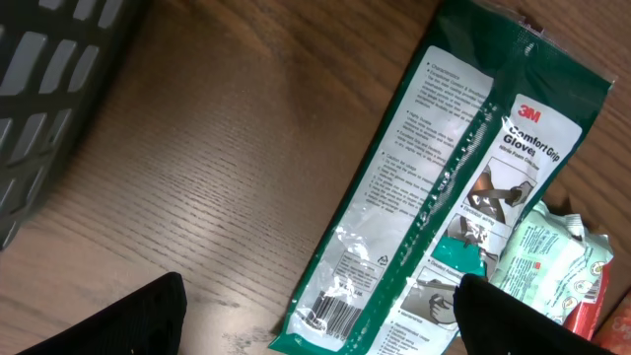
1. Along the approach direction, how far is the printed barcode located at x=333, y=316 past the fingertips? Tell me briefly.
10.7 cm or so.
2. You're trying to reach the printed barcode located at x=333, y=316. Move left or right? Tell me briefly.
Right.
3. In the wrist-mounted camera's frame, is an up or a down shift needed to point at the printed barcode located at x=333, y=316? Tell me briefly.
Down, as the camera sees it.
